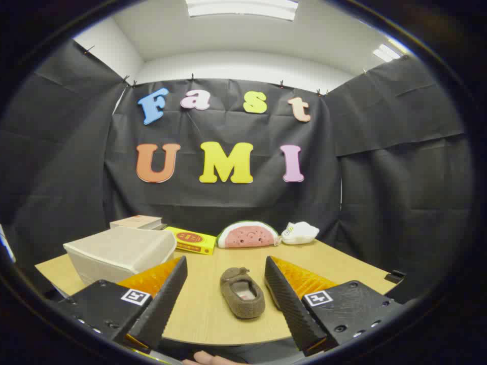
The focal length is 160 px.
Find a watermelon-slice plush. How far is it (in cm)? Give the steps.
Position in the image: (248, 235)
Edge pixels: (218, 236), (277, 232)
Size in the image = sqrt((277 - 218)^2 + (236 - 232)^2) = 59 px
True size: about 28.6 cm
Distance from the camera = focal length * true size / size in the image = 160 * 28.6 / 59 = 77.6 cm
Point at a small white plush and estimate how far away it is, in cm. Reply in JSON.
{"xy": [300, 232], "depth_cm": 73.5}
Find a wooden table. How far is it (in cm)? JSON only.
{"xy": [335, 266], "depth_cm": 44.9}
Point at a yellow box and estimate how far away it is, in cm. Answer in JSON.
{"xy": [192, 240], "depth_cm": 68.9}
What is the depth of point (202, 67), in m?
1.190
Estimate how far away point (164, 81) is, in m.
1.145
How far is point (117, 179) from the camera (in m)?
0.980
